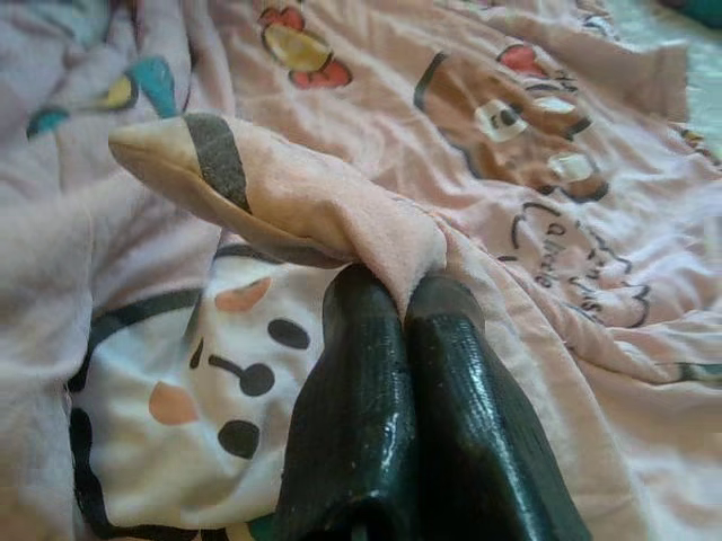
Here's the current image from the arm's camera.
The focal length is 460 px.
Along the viewing direction, how far away is the surface at (129, 317) (m)? Format: JSON
Answer: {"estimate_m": 0.213}
Along the viewing direction, how far away is the surface at (672, 52) (m)? Format: JSON
Answer: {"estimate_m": 0.573}
Along the viewing direction, how far away is the surface at (195, 176) (m)? Format: JSON
Answer: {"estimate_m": 0.086}
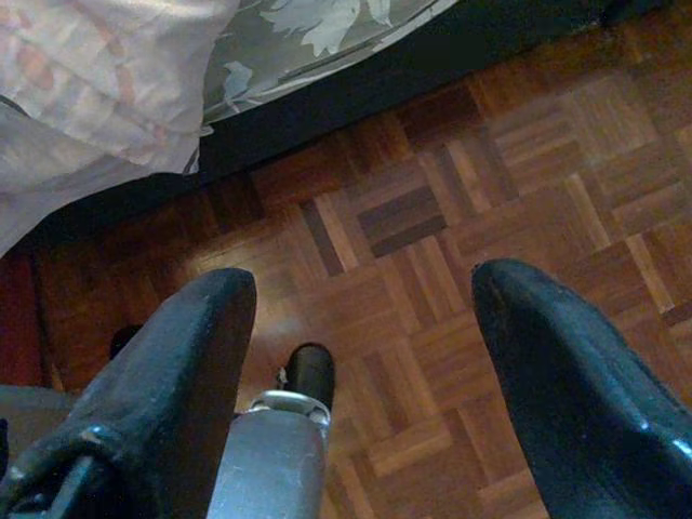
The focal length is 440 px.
Along the viewing direction, how far away is the surface at (466, 213) (m)? Format: JSON
Answer: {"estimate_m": 0.694}
Along the viewing direction, how far away is the surface at (100, 291) (m)? Format: JSON
Answer: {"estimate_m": 0.671}
Along the viewing direction, how far away is the surface at (604, 24) (m)? Format: JSON
Answer: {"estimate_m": 0.721}
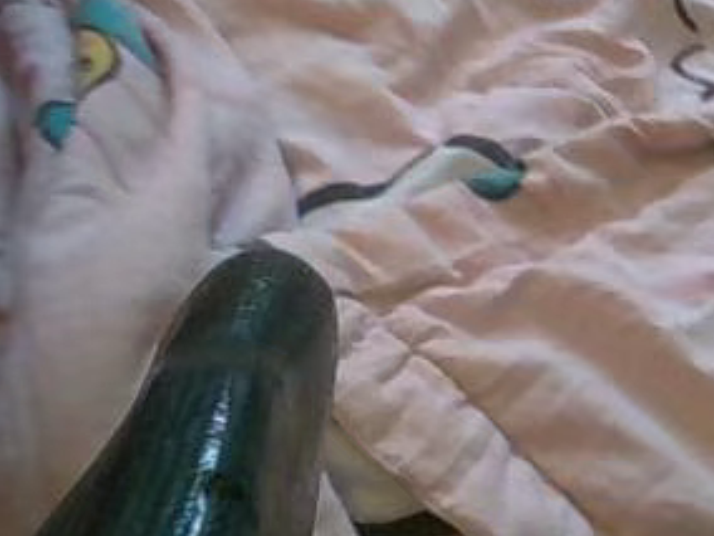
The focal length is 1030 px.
Along the viewing direction, how far away is the surface at (59, 298) (m)? Format: JSON
Answer: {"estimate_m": 0.307}
Along the viewing direction, how far away is the surface at (144, 444) (m)? Format: JSON
Answer: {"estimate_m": 0.069}
Along the viewing direction, how far away is the surface at (529, 257) (m)? Format: JSON
Answer: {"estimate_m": 0.393}
